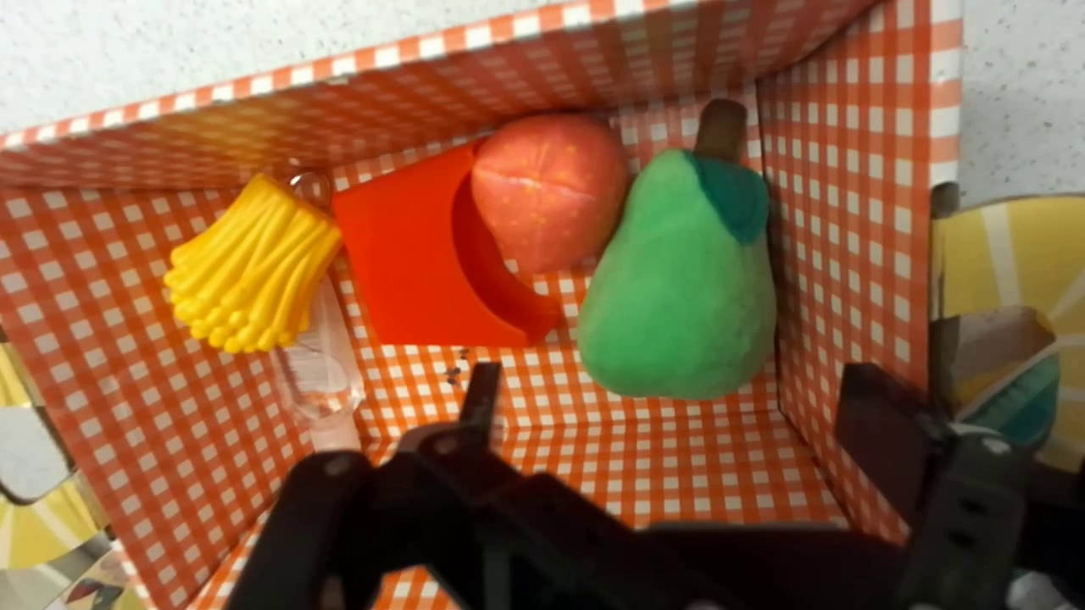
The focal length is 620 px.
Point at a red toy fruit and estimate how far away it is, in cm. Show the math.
Position in the image: (549, 191)
Endpoints: (475, 205), (631, 179)
Size in the image = √((631 - 475)² + (205 - 179)²) = 158 px
Physical size ≈ 5.0 cm
Distance = focal length · physical size / size in the image = 620 · 5.0 / 158 = 19.6 cm
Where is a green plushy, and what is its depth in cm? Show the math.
Position in the image: (677, 296)
Endpoints: (677, 150), (677, 398)
Size in the image = 398 - 150 = 248 px
Physical size ≈ 7.6 cm
Distance = focal length · physical size / size in the image = 620 · 7.6 / 248 = 19.0 cm
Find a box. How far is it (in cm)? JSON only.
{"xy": [847, 160], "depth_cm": 15.9}
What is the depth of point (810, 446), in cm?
22.9
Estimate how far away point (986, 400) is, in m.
0.14
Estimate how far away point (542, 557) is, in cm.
8.3
